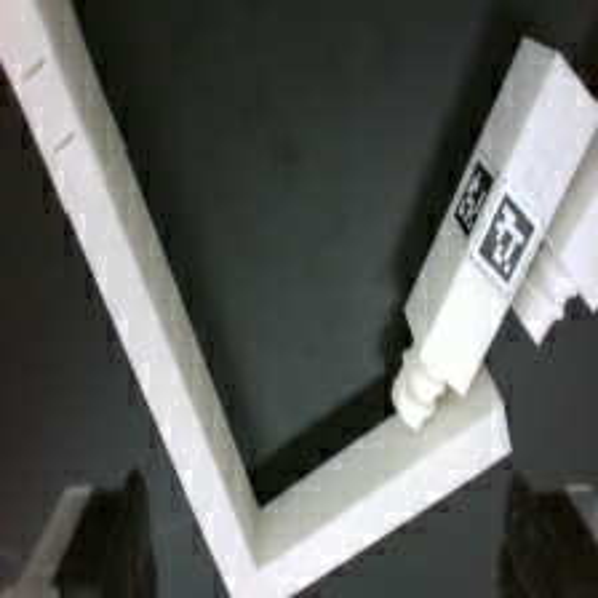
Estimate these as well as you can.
Quick one: depth of the white corner rail located at 161,321? No need to be exact.
=> approx. 22 centimeters
Which one is deeper in the image, the tagged leg located at 495,236 or pixel 193,567?
=> pixel 193,567
Which would the camera see as farther away: pixel 41,289 or pixel 447,559?
=> pixel 447,559
Can you tell how far pixel 188,28 is from the camera? No need to be exact.
=> approx. 21 centimeters
Distance between the white corner rail located at 161,321 and the tagged leg located at 495,236 please
No need to be exact.
=> approx. 17 centimeters
When you look at this picture and think about how far things are from the camera, which would you say is nearer, pixel 511,425 or pixel 503,145?
=> pixel 503,145
34 centimeters: is pixel 201,113 farther than that from the camera?
=> no
